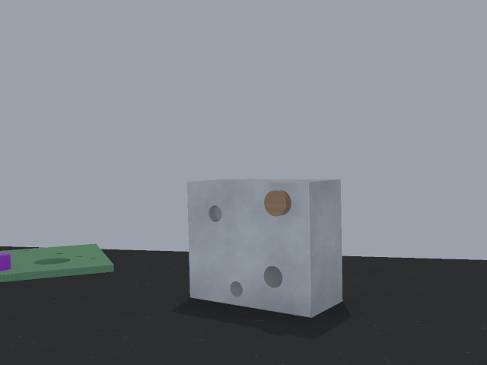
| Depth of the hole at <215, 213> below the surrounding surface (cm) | 0.9 |
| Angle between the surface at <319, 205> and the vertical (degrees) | 0 |
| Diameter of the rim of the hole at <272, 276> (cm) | 1.8 |
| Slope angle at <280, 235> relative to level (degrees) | 90 |
